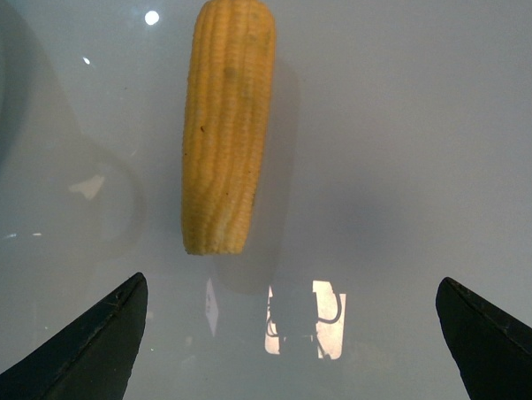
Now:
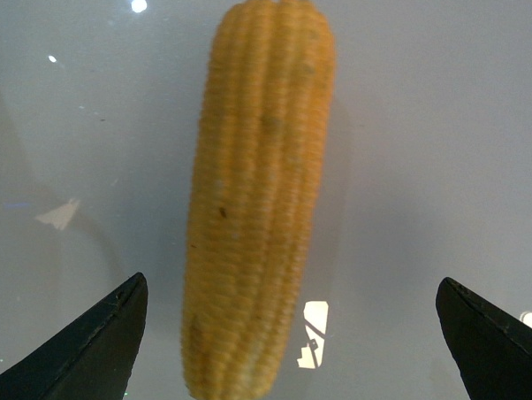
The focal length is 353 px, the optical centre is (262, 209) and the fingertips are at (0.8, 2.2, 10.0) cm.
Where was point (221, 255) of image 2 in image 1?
[202, 156]
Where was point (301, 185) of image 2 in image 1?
[252, 111]
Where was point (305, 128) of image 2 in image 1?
[252, 75]
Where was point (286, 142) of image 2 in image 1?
[240, 83]
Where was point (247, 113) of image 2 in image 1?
[214, 67]
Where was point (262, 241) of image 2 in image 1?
[226, 145]
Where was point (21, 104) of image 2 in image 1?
[70, 85]
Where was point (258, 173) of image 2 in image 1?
[222, 103]
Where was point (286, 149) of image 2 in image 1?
[240, 88]
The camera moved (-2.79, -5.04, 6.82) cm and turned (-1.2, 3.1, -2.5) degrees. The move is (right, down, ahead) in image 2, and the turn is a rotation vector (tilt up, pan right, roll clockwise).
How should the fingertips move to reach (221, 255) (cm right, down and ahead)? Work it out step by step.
Match in image 1: (202, 156)
Lens distortion: small
Corrected for the turn = (202, 156) rotated by (1.2, -3.1, 2.5) degrees = (184, 145)
Disparity in y = 145 - 255 = -110 px
Pixels from centre = 145 - 209 = -64 px
Depth = (focal length * move down - pixels from centre * move ahead) / disparity = (353 * (-5.04) - (-64) * 6.82) / (-110) = (-1779.12 - (-436.48)) / (-110) = -1342.64 / (-110) = 12.2 cm
Right of the camera = (x - centre x) * depth / focal length = (221 - 262) * 12.2 / 353 = -1.4 cm
Down from the camera = (y - centre y) * depth / focal length = (255 - 209) * 12.2 / 353 = 1.6 cm
Offset = (right, down, depth) - fingertips = (-1.4, 1.6, 12.2) - (0.8, 2.2, 10.0) = (-2.2, -0.6, 2.2) cm
Is that point where the fingertips would close? no
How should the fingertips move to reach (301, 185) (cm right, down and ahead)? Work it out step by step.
Match in image 1: (252, 111)
Lens distortion: small
Corrected for the turn = (252, 111) rotated by (1.2, -3.1, 2.5) degrees = (237, 102)
Disparity in y = 102 - 185 = -83 px
Pixels from centre = 102 - 209 = -107 px
Depth = (focal length * move down - pixels from centre * move ahead) / disparity = (353 * (-5.04) - (-107) * 6.82) / (-83) = (-1779.12 - (-729.74)) / (-83) = -1049.38 / (-83) = 12.6 cm
Right of the camera = (x - centre x) * depth / focal length = (301 - 262) * 12.6 / 353 = 1.4 cm
Down from the camera = (y - centre y) * depth / focal length = (185 - 209) * 12.6 / 353 = -0.9 cm
Offset = (right, down, depth) - fingertips = (1.4, -0.9, 12.6) - (0.8, 2.2, 10.0) = (0.6, -3.1, 2.6) cm
Is that point where the fingertips would close? no
